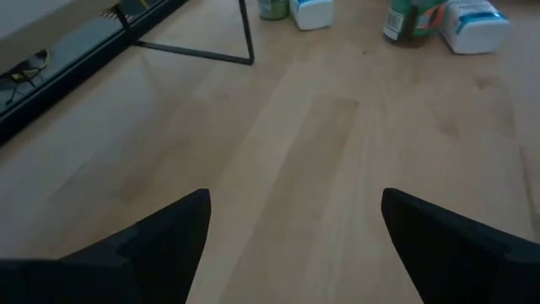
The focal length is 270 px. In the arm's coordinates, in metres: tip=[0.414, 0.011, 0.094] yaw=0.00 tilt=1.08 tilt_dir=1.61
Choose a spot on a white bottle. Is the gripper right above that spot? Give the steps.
White bottle: at (475, 28)
Going straight down, the gripper lands at: (297, 281)
Offset right in the picture ≈ 0.212 m
Offset up in the picture ≈ 0.247 m
Picture right, in the arm's axes = (cos(yaw), sin(yaw)) = (cos(0.00), sin(0.00)) = (1.000, 0.000)
Picture up, in the arm's axes = (-sin(yaw), cos(yaw)) = (0.000, 1.000)
Move = offset right × picture right + offset up × picture up = 0.212 × (1.000, 0.000) + 0.247 × (0.000, 1.000) = (0.212, 0.247) m
Goal = tip + move = (0.414, 0.011) + (0.212, 0.247) = (0.626, 0.258) m
Distance to move = √(0.212² + 0.247²) = 0.326 m
Lined up (within 0.02 m)? 0.326 ≥ 0.02, so no
